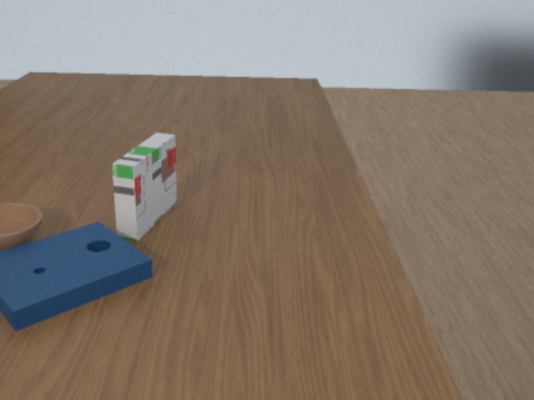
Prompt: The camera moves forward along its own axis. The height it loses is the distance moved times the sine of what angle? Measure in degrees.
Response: 24

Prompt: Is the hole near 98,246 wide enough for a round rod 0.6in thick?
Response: yes

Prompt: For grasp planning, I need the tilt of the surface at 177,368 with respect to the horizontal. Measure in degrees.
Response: 0

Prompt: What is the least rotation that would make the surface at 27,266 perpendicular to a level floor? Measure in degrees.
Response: 89

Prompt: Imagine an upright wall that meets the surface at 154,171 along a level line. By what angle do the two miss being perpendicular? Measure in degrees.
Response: 90

